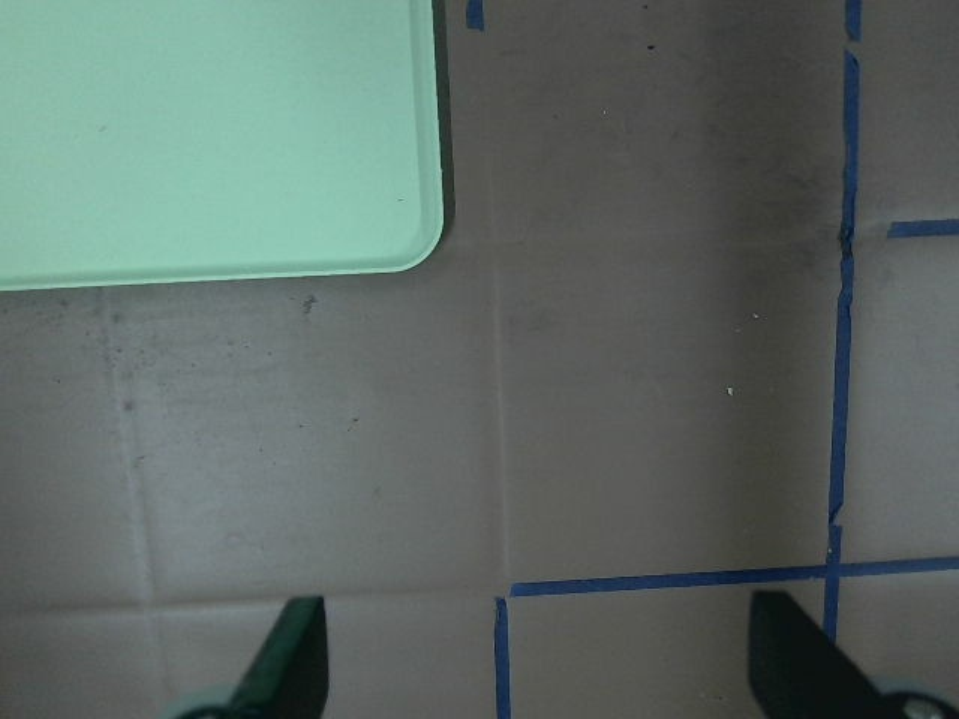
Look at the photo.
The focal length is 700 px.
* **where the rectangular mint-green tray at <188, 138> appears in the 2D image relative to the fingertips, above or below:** above
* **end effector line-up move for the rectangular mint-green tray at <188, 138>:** 19.6cm left and 16.7cm up
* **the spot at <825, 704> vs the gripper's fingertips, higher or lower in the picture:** lower
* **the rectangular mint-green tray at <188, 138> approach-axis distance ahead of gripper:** 28.5cm
